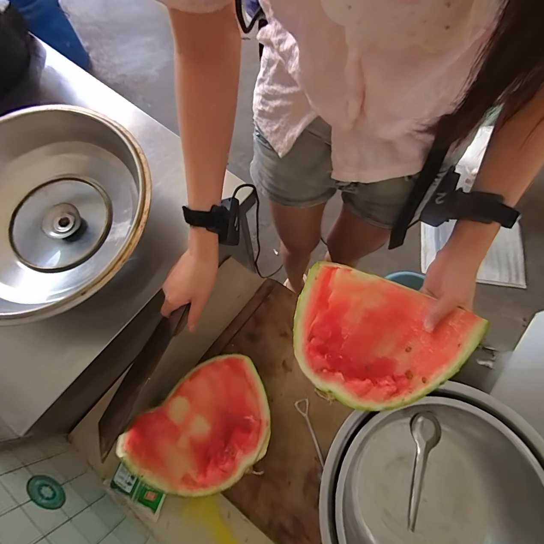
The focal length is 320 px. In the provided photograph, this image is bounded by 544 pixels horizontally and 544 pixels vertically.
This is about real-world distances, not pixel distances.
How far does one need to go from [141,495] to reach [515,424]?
581 mm

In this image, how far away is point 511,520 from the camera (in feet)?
1.45

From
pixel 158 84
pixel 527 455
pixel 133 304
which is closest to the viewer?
pixel 527 455

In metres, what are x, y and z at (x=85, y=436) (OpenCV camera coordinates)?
(-0.335, 0.295, 0.569)

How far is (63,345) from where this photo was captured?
0.52 meters

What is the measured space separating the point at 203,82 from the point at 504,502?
0.68 metres

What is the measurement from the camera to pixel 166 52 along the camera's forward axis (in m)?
1.75

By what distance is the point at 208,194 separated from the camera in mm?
407

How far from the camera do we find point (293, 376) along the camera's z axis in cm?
57.0

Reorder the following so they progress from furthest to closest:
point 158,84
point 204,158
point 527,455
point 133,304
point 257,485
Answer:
point 158,84
point 133,304
point 257,485
point 527,455
point 204,158

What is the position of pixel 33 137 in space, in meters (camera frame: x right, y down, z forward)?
(-0.405, -0.228, 0.536)

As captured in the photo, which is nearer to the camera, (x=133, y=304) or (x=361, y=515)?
(x=361, y=515)

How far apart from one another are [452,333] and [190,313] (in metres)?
0.35

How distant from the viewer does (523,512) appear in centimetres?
43.6

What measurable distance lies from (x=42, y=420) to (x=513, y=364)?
114.2 cm

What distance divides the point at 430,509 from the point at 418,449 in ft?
0.27

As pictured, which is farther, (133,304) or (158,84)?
(158,84)

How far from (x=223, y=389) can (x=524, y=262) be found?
1465mm

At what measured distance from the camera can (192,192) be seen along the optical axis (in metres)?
0.40

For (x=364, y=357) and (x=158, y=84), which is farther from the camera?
(x=158, y=84)

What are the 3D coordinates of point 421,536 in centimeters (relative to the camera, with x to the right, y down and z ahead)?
(22.5, 39.9, 47.6)

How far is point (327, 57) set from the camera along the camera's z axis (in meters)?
0.26

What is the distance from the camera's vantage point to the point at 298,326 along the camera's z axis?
0.38 metres
